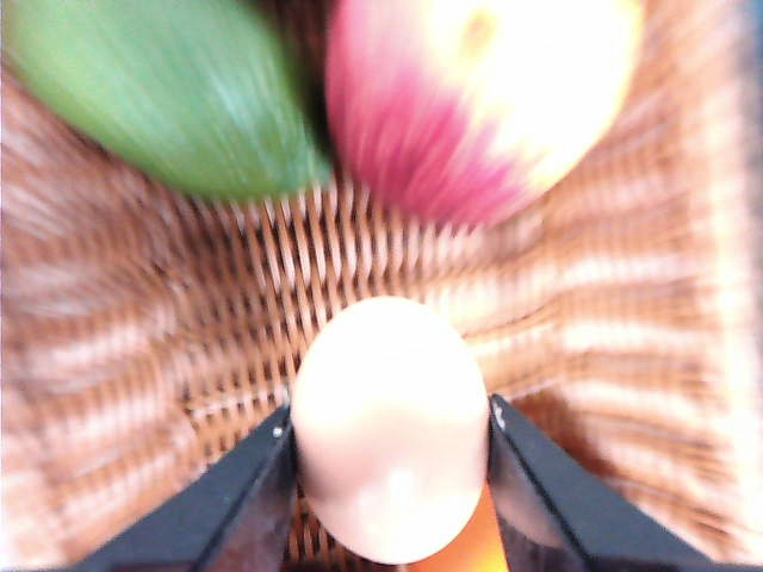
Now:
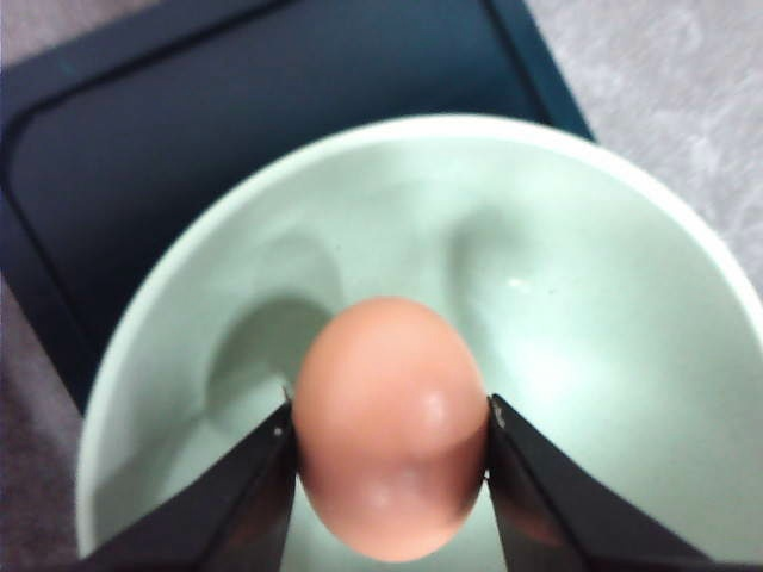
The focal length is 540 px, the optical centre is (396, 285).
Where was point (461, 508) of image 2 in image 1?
moved
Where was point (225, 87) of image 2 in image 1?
out of view
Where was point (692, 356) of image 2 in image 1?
out of view
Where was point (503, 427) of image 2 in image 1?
on the gripper
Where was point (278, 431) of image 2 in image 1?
on the gripper
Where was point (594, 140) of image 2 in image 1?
out of view
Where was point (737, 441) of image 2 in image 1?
out of view
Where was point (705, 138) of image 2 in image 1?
out of view
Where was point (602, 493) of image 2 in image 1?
on the gripper
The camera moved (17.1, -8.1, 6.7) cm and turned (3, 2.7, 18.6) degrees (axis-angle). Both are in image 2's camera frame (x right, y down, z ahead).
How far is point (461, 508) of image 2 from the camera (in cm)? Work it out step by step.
Match in image 1: it moved, so can't triangulate
Estimated depth ≈ 10.3 cm
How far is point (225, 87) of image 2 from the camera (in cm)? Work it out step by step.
Match in image 1: out of view, so can't triangulate
Estimated depth ≈ 15.1 cm
